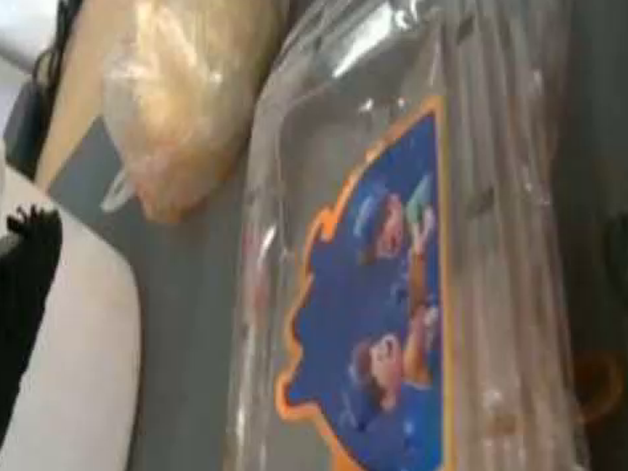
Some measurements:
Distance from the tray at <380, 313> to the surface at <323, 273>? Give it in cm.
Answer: 2.4
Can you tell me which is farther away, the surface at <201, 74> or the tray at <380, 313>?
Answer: surface at <201, 74>
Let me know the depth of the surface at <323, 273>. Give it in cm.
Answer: 16.6
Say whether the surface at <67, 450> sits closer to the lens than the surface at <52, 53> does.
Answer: Yes.
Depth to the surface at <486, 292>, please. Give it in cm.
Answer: 12.5
